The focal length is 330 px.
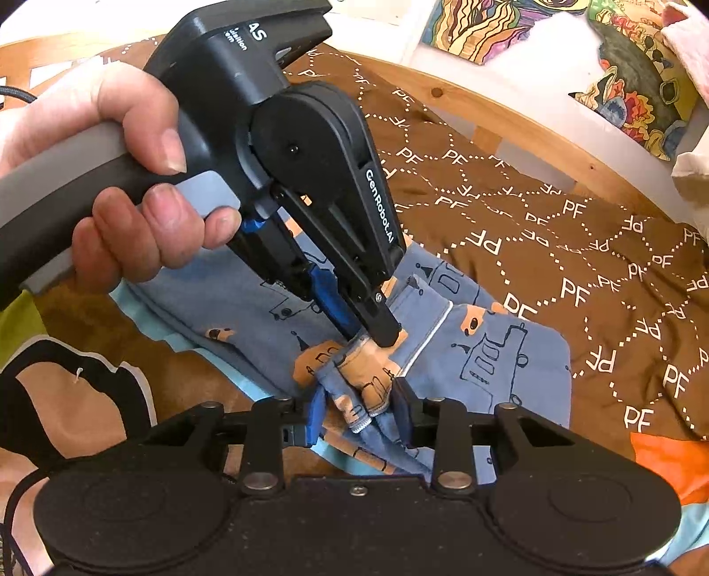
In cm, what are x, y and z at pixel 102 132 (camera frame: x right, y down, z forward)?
(-8.8, -5.9, 7.4)

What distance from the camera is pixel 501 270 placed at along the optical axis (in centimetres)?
27.0

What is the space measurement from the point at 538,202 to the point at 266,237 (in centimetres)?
40.6

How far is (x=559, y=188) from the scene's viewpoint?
0.445 m

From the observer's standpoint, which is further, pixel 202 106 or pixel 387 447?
pixel 387 447

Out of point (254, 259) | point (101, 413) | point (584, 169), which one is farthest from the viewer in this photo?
point (584, 169)

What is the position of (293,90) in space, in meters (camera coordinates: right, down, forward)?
(-0.021, -0.067, 0.084)

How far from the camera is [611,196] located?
15.72 inches

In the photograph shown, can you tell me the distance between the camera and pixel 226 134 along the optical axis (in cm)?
9.5

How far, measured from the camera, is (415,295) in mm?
216

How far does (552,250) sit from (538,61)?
40.3 cm

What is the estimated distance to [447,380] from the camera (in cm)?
18.3

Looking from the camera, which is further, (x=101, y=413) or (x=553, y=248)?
(x=553, y=248)

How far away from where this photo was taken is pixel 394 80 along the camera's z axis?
1.526 feet

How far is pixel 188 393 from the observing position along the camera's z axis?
0.139 m

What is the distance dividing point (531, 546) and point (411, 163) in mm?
443

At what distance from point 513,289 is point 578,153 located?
345 millimetres
